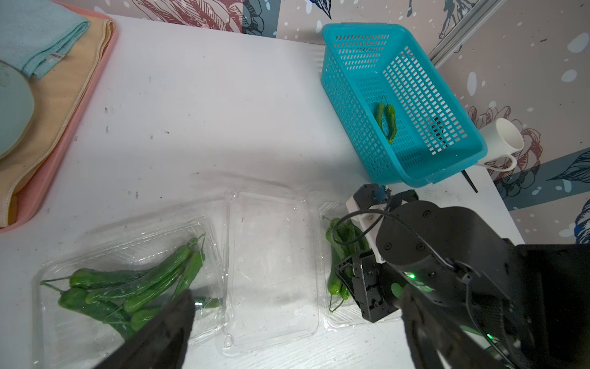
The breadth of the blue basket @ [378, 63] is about 25.0 cm.
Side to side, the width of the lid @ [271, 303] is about 14.1 cm.
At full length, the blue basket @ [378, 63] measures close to 35.3 cm.
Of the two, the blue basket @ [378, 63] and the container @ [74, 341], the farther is the blue basket.
